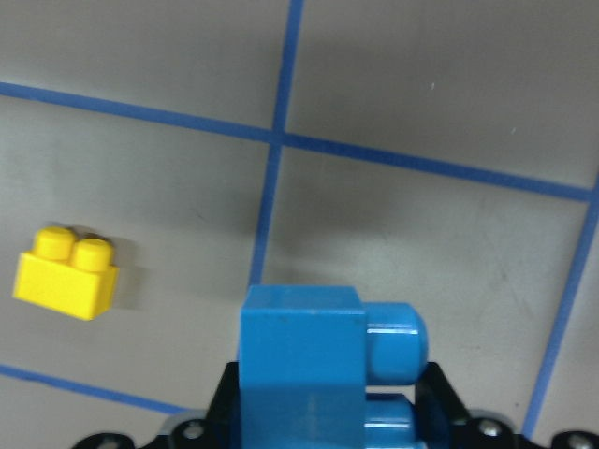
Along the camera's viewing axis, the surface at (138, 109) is 338 mm out.
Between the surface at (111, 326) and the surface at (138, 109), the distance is 181 mm.
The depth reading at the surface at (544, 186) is 321 mm.
